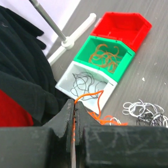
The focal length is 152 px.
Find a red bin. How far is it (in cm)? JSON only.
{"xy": [141, 37], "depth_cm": 52.2}
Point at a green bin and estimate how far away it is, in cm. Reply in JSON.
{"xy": [125, 66], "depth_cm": 50.0}
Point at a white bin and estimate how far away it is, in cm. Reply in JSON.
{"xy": [64, 78], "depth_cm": 55.6}
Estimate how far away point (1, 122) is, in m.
0.435
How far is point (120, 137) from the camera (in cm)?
3.3
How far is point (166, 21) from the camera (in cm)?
53.5
